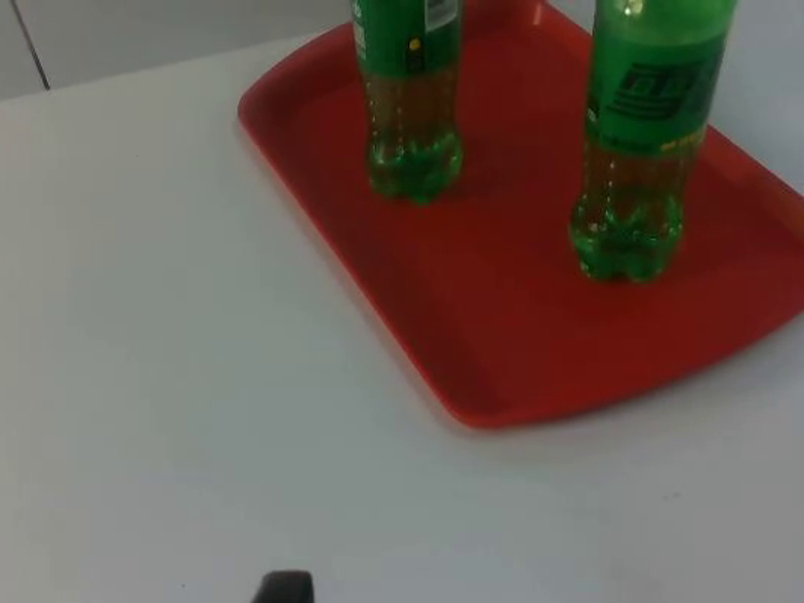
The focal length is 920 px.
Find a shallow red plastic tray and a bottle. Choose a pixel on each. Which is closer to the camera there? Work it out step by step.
Shallow red plastic tray: pixel (472, 278), depth ≈ 54.5 cm
Bottle: pixel (656, 59), depth ≈ 41.8 cm
Depths: 41.8 < 54.5
Closer: bottle
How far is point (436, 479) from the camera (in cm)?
46.3
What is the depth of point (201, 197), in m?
0.617
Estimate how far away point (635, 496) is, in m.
0.448
